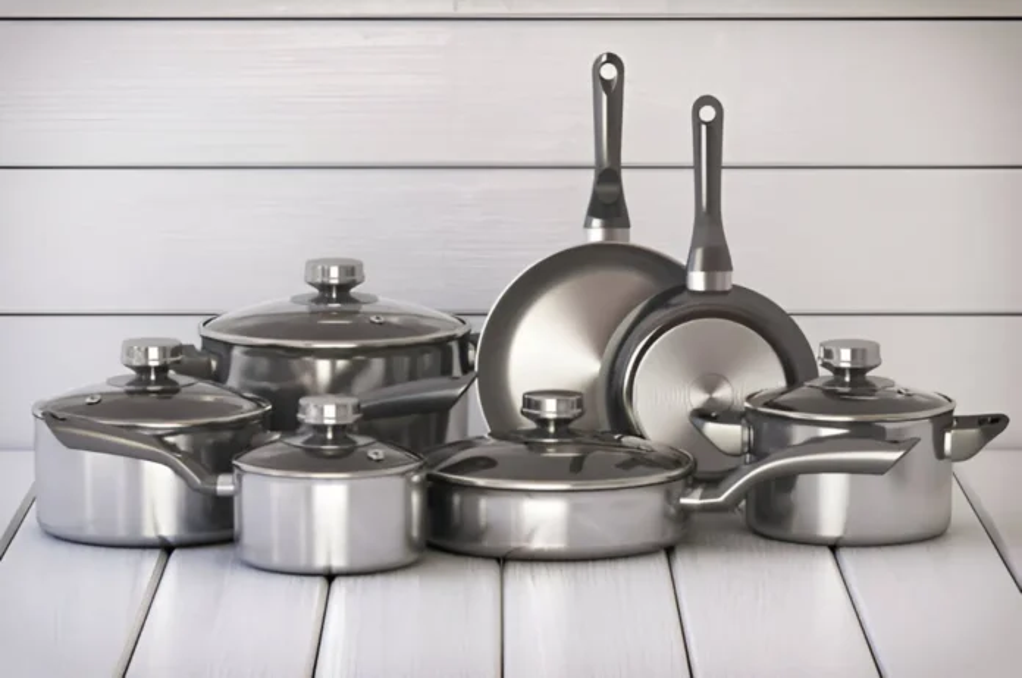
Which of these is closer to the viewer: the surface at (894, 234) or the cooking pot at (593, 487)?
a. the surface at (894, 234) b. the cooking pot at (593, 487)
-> b
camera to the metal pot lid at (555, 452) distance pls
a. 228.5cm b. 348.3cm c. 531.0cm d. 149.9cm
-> a
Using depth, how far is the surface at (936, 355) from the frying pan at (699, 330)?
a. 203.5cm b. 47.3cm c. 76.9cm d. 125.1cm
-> b
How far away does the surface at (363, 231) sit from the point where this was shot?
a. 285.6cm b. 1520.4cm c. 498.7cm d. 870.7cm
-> a
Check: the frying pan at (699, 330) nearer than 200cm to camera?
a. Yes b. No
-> b
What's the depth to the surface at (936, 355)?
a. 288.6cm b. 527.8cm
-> a
